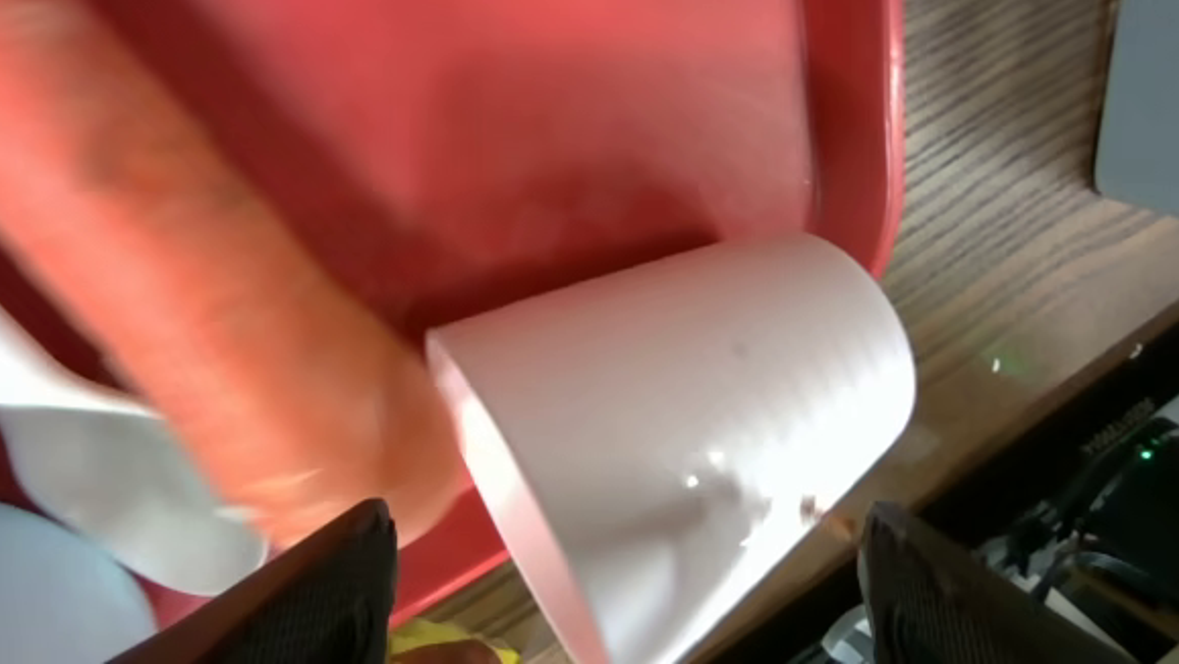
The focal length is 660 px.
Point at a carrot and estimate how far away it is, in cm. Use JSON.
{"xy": [288, 385], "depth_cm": 10.2}
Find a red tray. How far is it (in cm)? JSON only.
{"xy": [518, 106], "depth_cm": 12.7}
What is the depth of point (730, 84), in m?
0.146
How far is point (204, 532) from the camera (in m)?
0.126
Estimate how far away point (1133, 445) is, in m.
0.301
